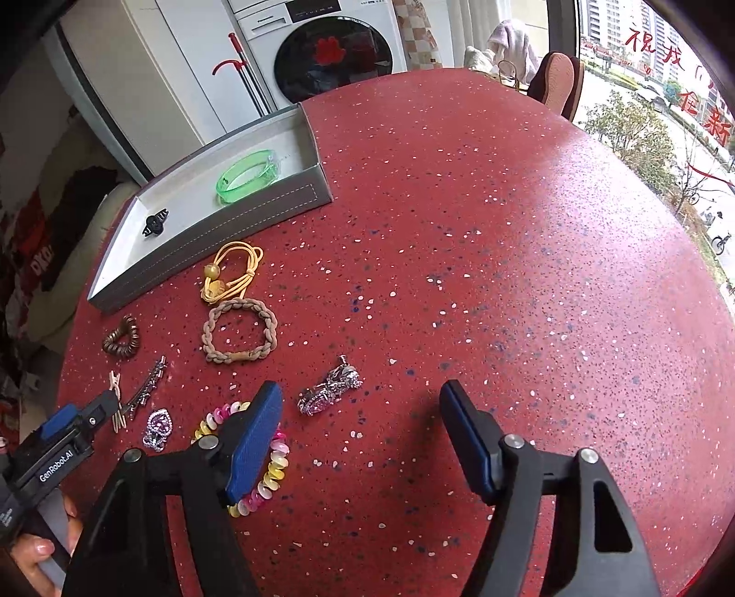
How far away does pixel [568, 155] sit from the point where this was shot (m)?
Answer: Roughly 0.19 meters from the viewpoint.
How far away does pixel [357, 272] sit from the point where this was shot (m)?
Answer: Roughly 0.17 meters from the viewpoint.
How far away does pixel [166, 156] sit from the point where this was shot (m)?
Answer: Roughly 0.76 meters from the viewpoint.
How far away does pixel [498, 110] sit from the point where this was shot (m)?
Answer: Roughly 0.25 meters from the viewpoint.
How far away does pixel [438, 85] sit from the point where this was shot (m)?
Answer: Roughly 0.32 meters from the viewpoint.
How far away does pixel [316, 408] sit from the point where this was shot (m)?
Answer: Roughly 0.13 meters from the viewpoint.
